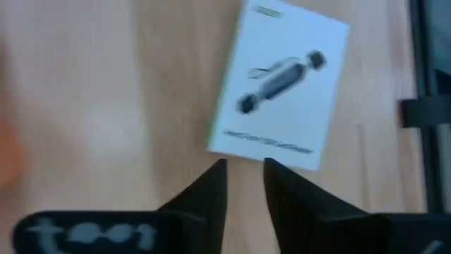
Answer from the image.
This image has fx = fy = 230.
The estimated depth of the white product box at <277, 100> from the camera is seventeen centimetres.
